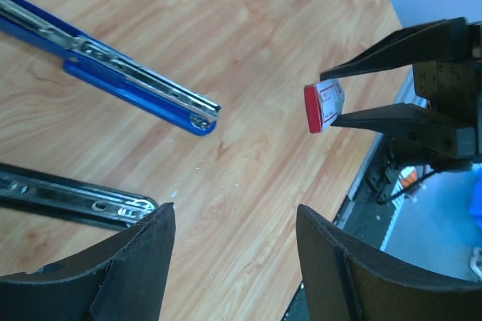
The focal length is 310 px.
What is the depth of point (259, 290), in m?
0.37
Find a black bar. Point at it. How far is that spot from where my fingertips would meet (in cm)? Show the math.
Where the fingertips would meet: at (234, 210), depth ≈ 14.9 cm
Black bar: at (37, 193), depth ≈ 22.5 cm
Ahead = object depth - fingertip depth = 22.5 - 14.9 = 7.6 cm
Right of the fingertips ≈ -14.6 cm
Down from the fingertips ≈ -0.3 cm
Total distance = √(ahead² + right² + down²) = √(7.6² + (-14.6)² + (-0.3)²) = 16.5 cm
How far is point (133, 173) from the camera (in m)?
0.29
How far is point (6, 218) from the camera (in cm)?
23.3
